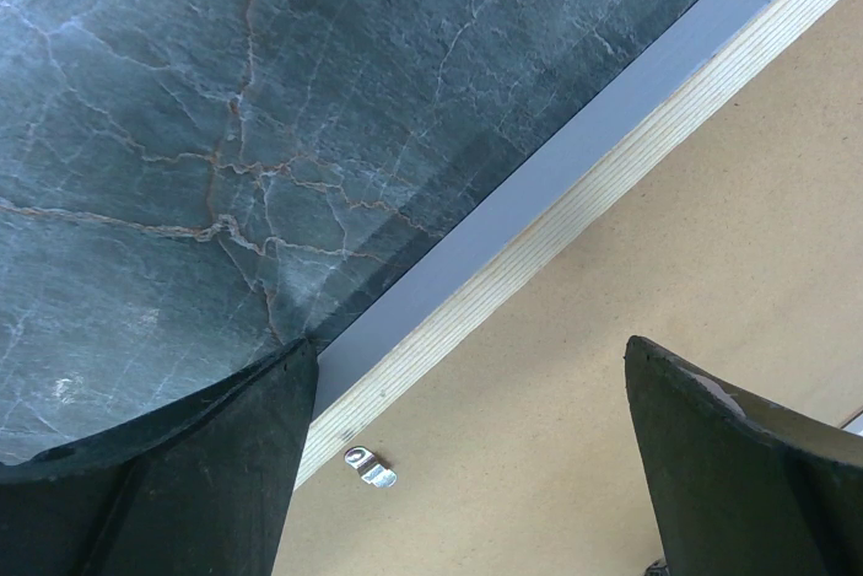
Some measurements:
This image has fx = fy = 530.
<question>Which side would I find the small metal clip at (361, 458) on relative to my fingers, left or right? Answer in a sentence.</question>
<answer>To bring the tool in line with the small metal clip at (361, 458), nudge it left.</answer>
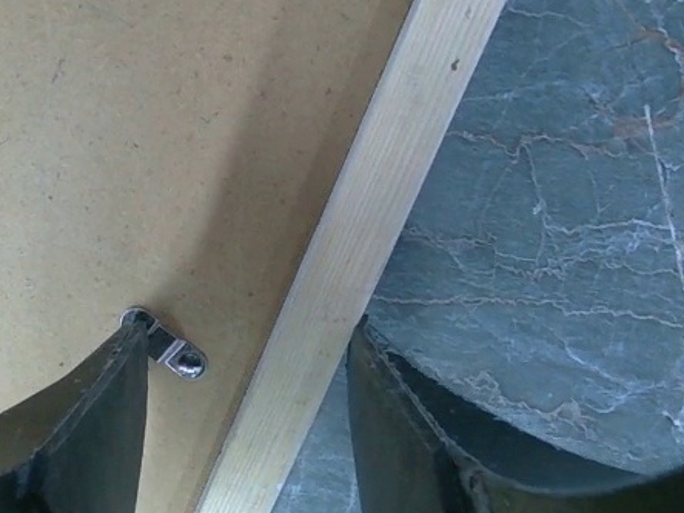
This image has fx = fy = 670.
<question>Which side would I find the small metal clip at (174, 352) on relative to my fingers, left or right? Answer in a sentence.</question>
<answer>To bring the tool in line with the small metal clip at (174, 352), nudge it left.</answer>
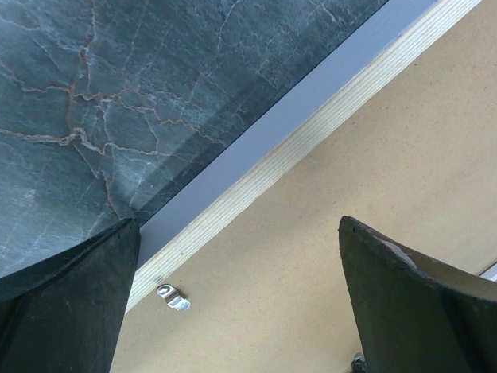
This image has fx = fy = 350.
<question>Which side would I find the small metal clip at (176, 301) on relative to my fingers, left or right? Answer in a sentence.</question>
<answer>To bring the tool in line with the small metal clip at (176, 301), nudge it left.</answer>
